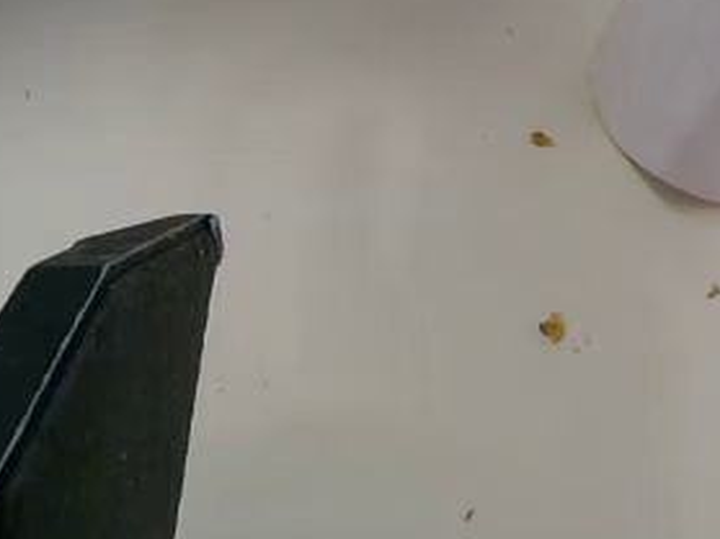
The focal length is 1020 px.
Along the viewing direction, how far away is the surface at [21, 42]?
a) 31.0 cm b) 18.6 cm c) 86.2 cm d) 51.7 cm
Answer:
a
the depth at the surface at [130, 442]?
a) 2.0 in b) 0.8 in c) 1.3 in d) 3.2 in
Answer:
d
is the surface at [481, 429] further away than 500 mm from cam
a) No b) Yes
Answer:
a
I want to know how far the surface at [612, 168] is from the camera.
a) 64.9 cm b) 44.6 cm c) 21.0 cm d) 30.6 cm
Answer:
d
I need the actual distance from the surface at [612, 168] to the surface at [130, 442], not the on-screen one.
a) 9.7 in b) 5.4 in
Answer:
a
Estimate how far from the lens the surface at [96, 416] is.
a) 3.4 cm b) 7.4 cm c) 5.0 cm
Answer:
b
